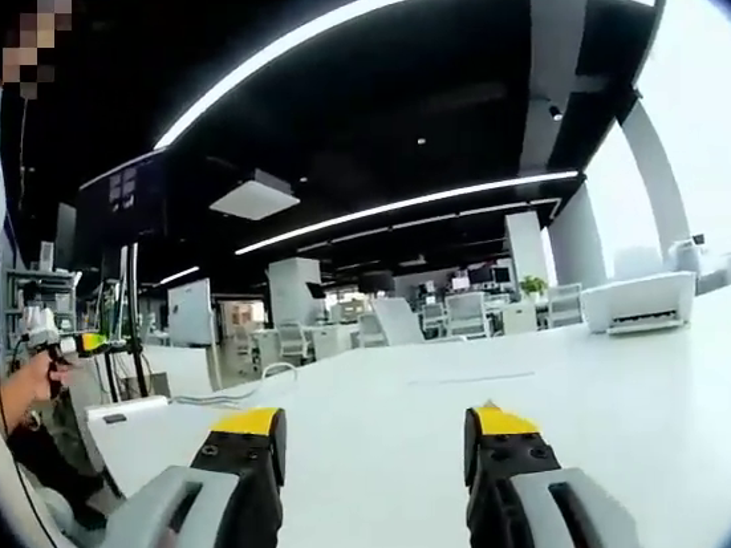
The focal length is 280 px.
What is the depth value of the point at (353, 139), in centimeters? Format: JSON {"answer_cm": 295.3}
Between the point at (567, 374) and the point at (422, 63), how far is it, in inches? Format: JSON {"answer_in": 97.5}
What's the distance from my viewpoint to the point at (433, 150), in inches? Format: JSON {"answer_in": 129.3}
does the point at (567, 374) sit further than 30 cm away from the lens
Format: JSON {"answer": true}
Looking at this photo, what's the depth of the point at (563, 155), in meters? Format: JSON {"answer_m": 3.188}
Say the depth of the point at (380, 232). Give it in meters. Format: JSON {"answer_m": 5.279}
